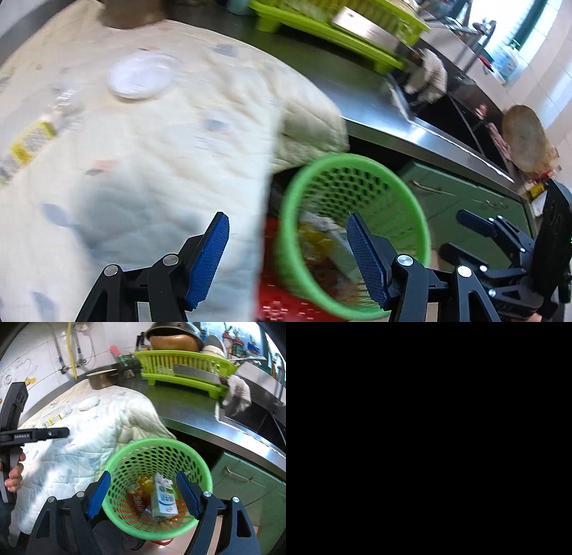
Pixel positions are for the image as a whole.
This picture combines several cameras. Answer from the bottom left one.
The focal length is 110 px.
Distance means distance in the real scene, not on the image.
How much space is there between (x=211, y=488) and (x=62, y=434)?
320mm

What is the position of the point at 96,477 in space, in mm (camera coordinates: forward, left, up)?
(305, 141, -103)

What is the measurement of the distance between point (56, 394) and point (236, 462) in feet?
2.987

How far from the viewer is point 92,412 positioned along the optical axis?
13.53 inches

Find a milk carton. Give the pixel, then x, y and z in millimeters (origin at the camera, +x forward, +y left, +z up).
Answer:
[164, 498], at (287, -63, -158)

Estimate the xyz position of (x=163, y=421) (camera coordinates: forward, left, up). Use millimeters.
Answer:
(302, -58, 62)

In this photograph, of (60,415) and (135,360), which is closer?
(60,415)

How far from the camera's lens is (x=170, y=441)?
12.16 inches

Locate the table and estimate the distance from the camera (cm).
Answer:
[179,409], 30.9 cm

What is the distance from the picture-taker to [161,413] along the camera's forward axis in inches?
12.00

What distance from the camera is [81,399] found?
473mm

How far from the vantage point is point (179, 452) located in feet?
1.016

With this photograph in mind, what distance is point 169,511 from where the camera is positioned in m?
0.253

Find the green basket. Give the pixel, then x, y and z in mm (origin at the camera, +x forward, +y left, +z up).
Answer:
[203,478], at (231, -150, -84)

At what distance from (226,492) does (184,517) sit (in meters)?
0.271

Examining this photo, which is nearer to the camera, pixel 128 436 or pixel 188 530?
pixel 188 530

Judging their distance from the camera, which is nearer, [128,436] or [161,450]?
[161,450]

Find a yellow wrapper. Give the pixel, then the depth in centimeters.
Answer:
(145, 480), 35.7 centimeters

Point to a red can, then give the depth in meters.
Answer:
(138, 503), 0.338 meters

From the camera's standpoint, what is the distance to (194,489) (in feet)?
0.262

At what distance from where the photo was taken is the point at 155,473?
426mm

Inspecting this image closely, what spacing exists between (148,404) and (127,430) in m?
0.109
